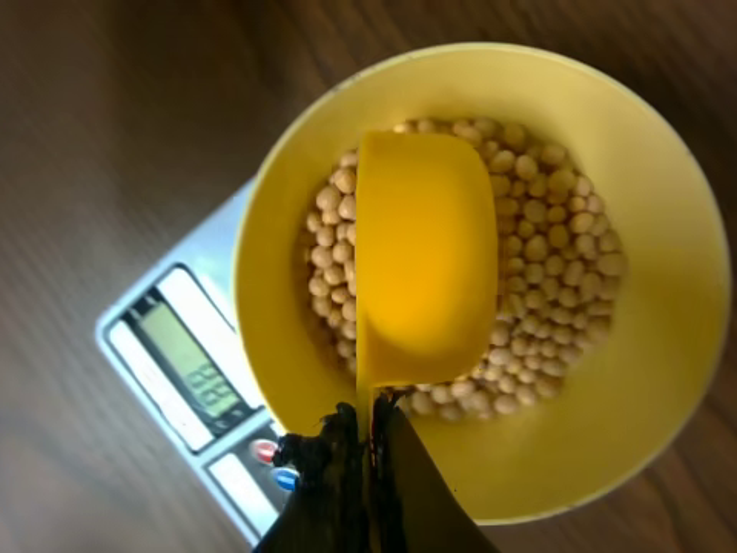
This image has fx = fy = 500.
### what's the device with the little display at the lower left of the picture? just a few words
a digital kitchen scale

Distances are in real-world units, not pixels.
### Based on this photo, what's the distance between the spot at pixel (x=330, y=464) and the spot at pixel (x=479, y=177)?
3 inches.

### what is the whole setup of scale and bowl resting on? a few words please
a dark brown wooden surface

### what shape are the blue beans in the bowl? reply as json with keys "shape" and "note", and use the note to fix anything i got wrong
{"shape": "round to oval", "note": "the beans are pale tan, not blue"}

